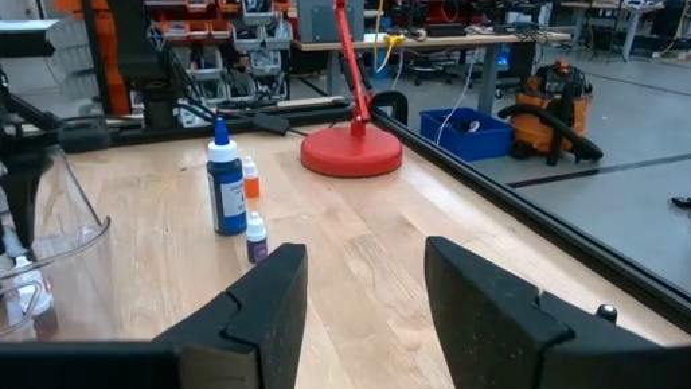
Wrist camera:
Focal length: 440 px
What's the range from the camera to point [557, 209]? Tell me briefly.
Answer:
Point [557, 209] sits 2.27 m from the camera.
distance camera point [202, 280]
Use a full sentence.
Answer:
From the look of it, point [202, 280] is 0.39 m from the camera.
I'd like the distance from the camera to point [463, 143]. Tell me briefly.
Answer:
Looking through the camera, point [463, 143] is about 2.69 m away.
